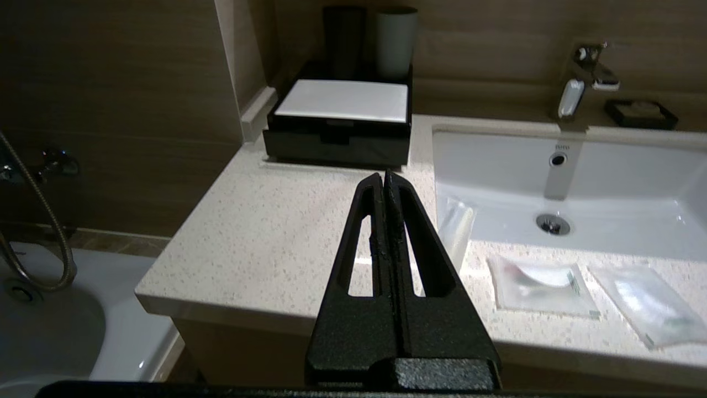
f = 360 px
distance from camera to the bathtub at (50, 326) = 0.74 m.
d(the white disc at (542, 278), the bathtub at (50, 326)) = 0.93 m.
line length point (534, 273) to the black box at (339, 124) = 0.32 m.
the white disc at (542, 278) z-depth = 0.37 m.
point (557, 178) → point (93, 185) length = 0.92 m.
